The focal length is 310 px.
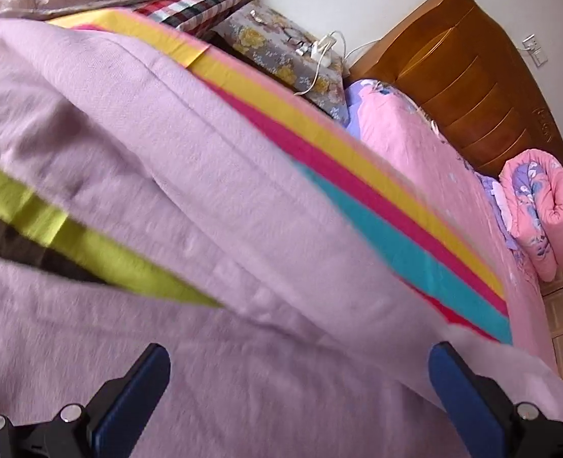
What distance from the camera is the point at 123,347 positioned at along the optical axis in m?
0.14

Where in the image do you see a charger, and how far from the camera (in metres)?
(323,53), 1.054 metres

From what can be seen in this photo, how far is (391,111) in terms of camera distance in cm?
96.5

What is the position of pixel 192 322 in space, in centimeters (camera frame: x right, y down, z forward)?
(-5.0, 5.1, 16.4)

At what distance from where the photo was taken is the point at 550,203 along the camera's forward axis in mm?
1036

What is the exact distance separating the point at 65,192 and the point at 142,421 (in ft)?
0.44

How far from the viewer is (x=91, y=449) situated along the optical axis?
5.3 centimetres

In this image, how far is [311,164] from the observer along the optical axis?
30.1 centimetres

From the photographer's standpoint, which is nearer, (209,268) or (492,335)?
(209,268)

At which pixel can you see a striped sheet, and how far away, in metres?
(351, 169), 0.342 metres

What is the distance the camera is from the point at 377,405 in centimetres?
20.5

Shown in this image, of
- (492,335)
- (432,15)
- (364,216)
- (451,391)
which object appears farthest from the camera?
(432,15)

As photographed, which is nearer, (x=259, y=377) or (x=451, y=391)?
(x=451, y=391)

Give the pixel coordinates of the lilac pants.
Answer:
(179, 188)

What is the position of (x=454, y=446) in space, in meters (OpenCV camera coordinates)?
(0.172, 0.214, 0.222)

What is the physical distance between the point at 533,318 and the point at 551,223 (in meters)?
0.44

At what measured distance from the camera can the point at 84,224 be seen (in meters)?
0.15

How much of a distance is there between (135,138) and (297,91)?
3.149ft

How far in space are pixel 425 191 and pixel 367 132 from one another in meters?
0.30

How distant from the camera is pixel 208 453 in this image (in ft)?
0.43
